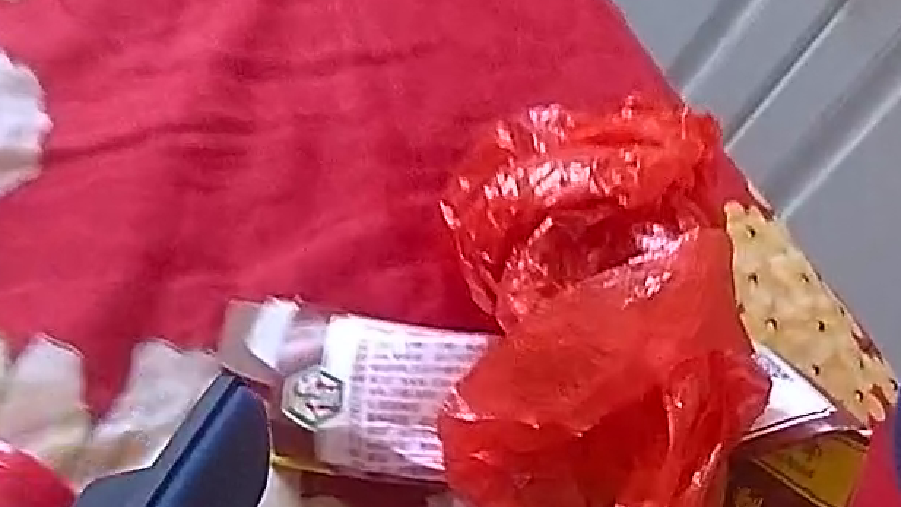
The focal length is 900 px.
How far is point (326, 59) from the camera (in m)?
0.269
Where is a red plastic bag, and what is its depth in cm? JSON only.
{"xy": [590, 433], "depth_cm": 13.9}
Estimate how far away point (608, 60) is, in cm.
34.1
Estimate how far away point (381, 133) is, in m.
0.260
